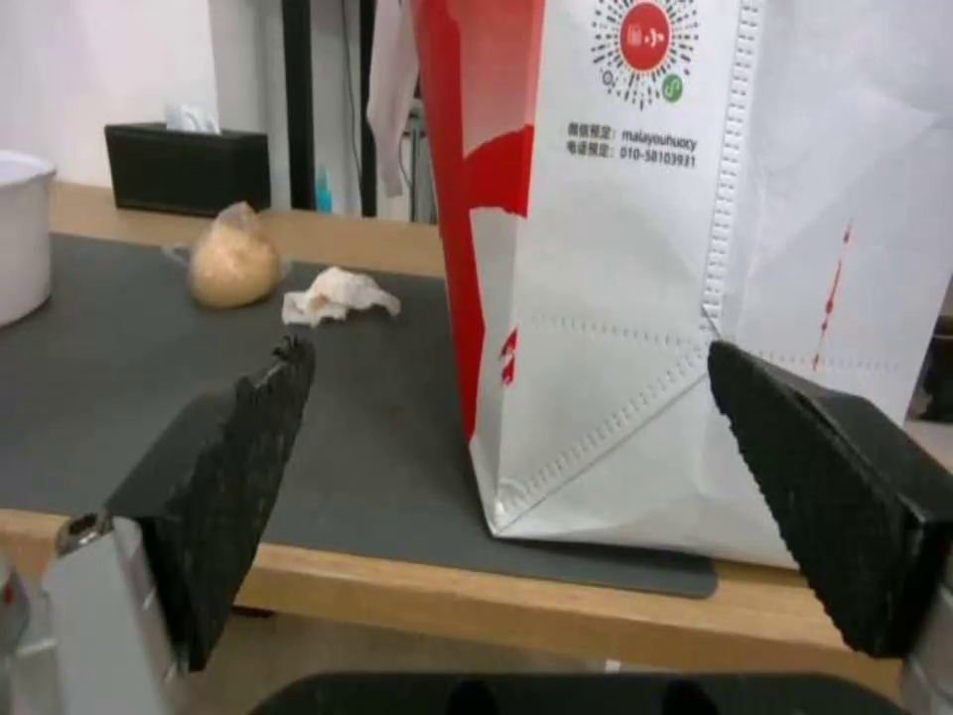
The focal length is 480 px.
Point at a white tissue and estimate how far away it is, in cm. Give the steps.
Position in the image: (339, 291)
Edge pixels: (283, 302), (380, 289)
Size in pixels = sqrt((380 - 283)^2 + (302 - 289)^2) = 98 px
Physical size: about 9.6 cm
Depth = focal length * physical size / size in pixels = 480 * 9.6 / 98 = 47.0 cm
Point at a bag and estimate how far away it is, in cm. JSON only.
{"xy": [670, 175], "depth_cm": 21.7}
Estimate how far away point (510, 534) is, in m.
0.271
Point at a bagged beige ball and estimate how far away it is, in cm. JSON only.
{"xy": [236, 264], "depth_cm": 47.8}
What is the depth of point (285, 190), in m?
1.045
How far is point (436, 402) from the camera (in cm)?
38.4
